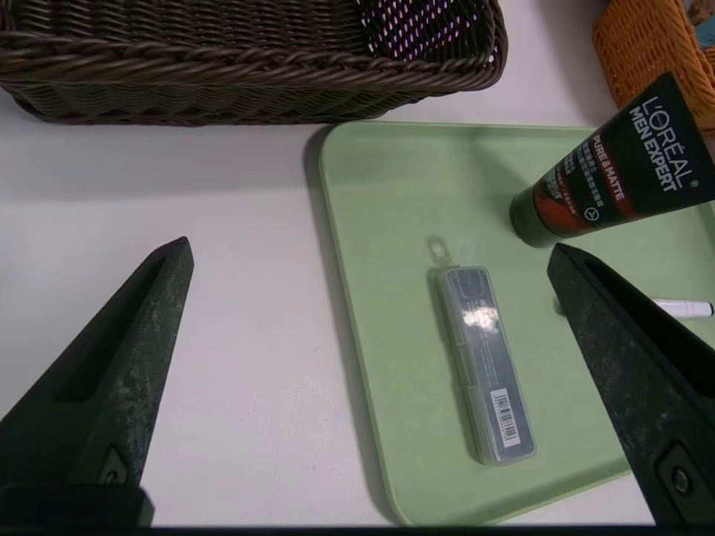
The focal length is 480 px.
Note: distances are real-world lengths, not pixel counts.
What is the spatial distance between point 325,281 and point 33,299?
0.161 metres

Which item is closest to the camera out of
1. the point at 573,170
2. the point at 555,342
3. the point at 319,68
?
the point at 319,68

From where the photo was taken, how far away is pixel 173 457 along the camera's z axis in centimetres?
23.9

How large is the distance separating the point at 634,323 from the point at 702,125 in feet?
1.533

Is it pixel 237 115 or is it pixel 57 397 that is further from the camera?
pixel 237 115

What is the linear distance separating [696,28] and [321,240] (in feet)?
1.318

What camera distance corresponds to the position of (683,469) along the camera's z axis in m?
0.079

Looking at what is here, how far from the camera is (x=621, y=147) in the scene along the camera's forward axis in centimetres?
30.0

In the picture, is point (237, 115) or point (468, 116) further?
point (468, 116)

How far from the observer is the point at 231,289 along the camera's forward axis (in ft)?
0.911

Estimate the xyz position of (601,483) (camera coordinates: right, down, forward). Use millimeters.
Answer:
(162, 144, 325)

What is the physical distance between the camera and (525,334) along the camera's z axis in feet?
1.134

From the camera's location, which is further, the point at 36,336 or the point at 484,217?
the point at 484,217

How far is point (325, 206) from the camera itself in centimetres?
31.4

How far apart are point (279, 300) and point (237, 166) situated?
91mm

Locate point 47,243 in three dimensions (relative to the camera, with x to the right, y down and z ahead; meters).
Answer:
(-0.166, -0.013, 0.247)

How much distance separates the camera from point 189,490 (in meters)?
0.237

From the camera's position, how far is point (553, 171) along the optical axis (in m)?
0.342

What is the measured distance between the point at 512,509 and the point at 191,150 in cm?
29.9

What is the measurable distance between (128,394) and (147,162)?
0.235 m

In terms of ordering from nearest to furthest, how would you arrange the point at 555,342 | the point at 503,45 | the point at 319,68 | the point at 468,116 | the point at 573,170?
the point at 319,68 → the point at 503,45 → the point at 573,170 → the point at 555,342 → the point at 468,116

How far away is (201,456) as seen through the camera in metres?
0.244

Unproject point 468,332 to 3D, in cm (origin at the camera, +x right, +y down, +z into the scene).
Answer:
(7.1, 4.1, 31.0)
